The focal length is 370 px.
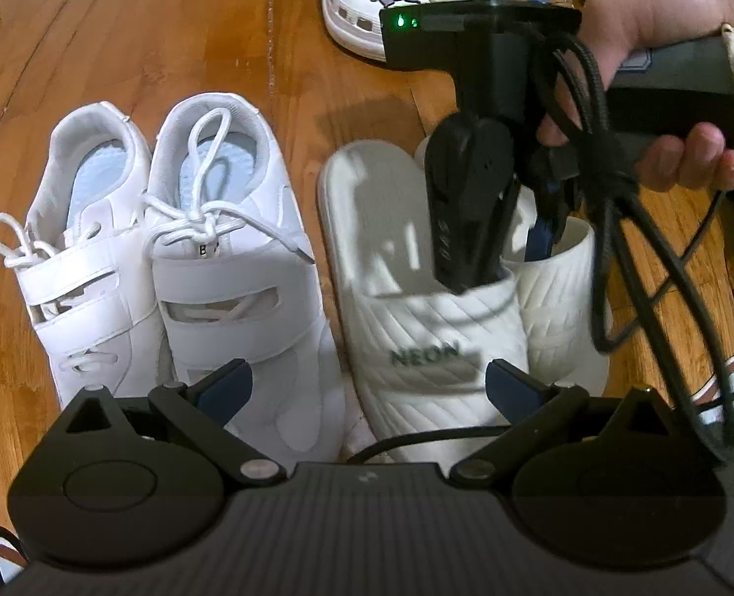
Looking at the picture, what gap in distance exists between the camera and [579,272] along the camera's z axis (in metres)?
0.22

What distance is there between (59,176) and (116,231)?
9.9cm

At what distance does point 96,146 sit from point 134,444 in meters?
0.24

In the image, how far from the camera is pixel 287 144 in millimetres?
288

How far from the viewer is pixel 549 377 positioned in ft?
0.82

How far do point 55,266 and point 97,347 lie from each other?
0.05m

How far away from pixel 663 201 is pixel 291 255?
555mm

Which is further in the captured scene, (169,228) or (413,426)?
(413,426)

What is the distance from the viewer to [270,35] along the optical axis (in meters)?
0.31

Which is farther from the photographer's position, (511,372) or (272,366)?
(272,366)

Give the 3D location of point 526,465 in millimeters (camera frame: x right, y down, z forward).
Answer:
(31, 33, 62)

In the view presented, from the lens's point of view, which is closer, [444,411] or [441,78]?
[444,411]

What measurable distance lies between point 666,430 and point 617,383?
0.31 m

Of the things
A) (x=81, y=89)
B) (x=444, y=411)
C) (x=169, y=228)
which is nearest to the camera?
(x=169, y=228)

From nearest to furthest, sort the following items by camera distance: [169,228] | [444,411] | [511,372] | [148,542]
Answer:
[148,542] → [511,372] → [169,228] → [444,411]

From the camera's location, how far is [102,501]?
0.04m

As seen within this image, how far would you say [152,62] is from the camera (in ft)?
0.90

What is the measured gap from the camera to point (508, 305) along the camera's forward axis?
21.0 centimetres

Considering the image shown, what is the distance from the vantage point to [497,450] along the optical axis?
6.9cm

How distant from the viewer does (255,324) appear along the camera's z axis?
0.18m

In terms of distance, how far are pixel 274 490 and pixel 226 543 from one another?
0.01 metres

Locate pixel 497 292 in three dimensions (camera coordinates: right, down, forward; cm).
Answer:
(7.5, -0.3, 20.3)

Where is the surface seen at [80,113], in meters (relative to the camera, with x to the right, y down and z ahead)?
(-0.194, -0.121, 0.167)
